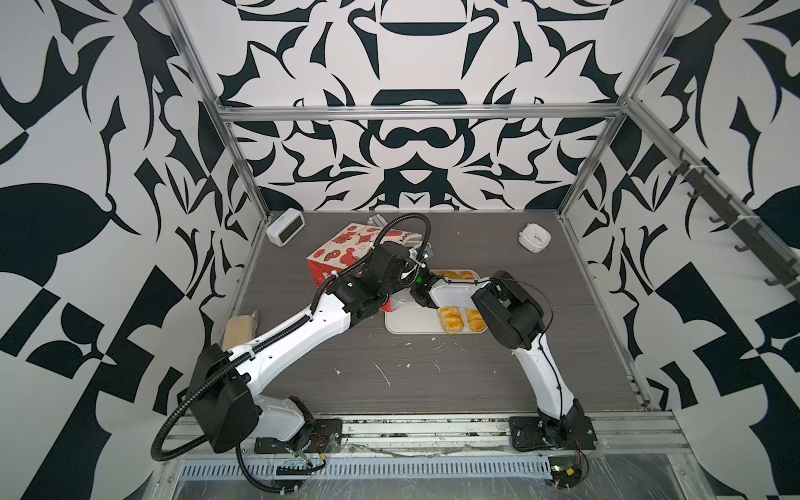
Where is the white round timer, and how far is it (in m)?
(534, 237), 1.110 m
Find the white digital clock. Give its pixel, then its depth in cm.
(286, 225), 108.9 cm
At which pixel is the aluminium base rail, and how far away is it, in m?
(441, 446), 0.741 m
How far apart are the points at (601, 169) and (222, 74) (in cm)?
121.1
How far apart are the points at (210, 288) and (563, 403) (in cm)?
97.2
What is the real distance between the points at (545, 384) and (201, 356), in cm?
60.0
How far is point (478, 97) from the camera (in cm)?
94.3
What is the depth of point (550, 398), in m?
0.63
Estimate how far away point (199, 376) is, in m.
0.43
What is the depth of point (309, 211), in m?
1.28
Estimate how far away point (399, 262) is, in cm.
58.3
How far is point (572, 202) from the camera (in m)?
1.21
